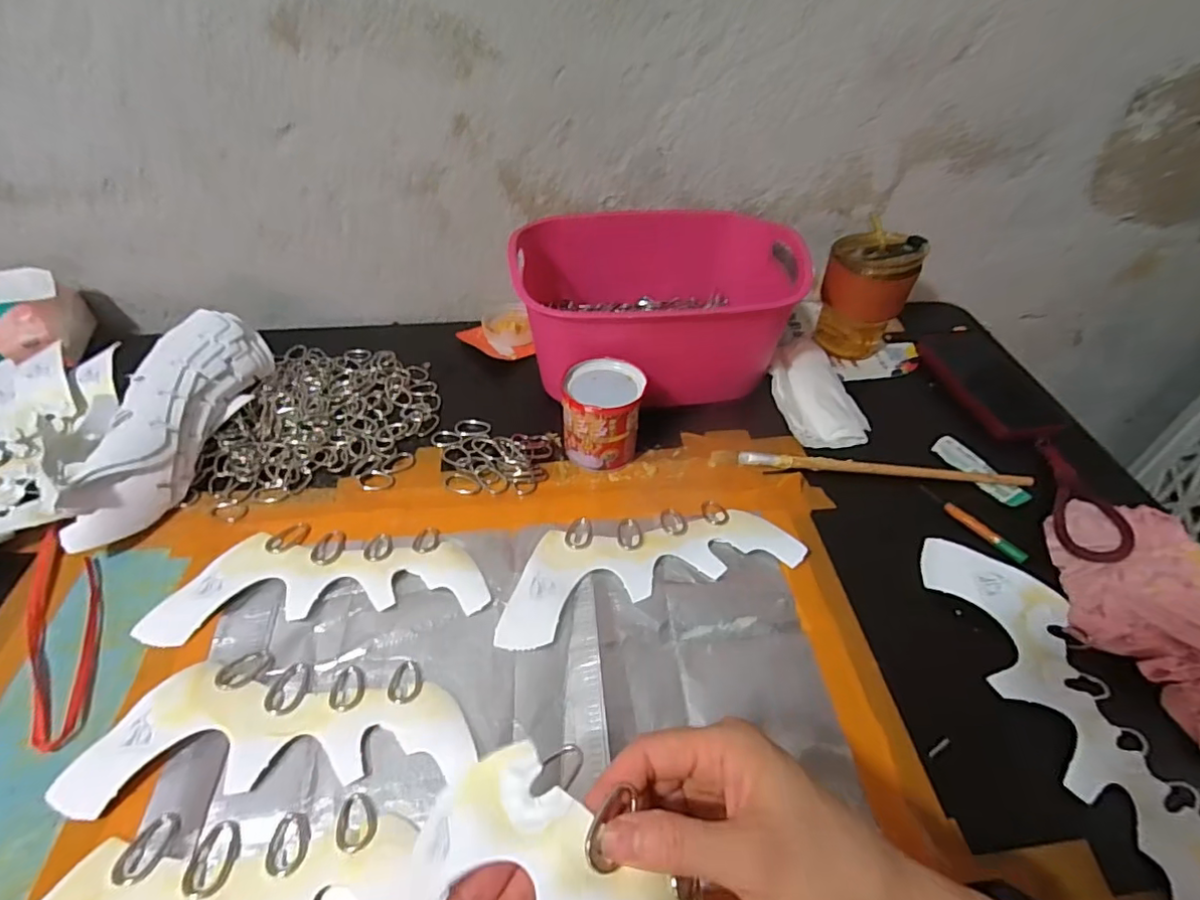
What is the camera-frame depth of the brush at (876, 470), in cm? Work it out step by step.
Edges: (711, 458), (1034, 480)
Actual size parallel to the image plane: about 28.5 cm
Size in the image = sqrt((1034 - 711)^2 + (480 - 458)^2) = 324 px
Focal length: about 570 px
Distance from the camera = focal length * actual size / size in the image = 570 * 28.5 / 324 = 50.1 cm
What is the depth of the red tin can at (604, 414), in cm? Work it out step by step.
Edges: (604, 358), (604, 470)
Actual size parallel to the image plane: about 9.7 cm
Size in the image = 470 - 358 = 112 px
Distance from the camera = focal length * actual size / size in the image = 570 * 9.7 / 112 = 49.4 cm
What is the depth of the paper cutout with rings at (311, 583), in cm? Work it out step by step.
Edges: (133, 626), (489, 588)
Actual size parallel to the image plane: about 26.3 cm
Size in the image = sqrt((489 - 133)^2 + (626 - 588)^2) = 358 px
Distance from the camera = focal length * actual size / size in the image = 570 * 26.3 / 358 = 41.9 cm
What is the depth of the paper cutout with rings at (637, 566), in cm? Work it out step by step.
Edges: (494, 643), (804, 545)
Actual size parallel to the image plane: about 24.8 cm
Size in the image = sqrt((804 - 494)^2 + (643 - 545)^2) = 325 px
Distance from the camera = focal length * actual size / size in the image = 570 * 24.8 / 325 = 43.5 cm
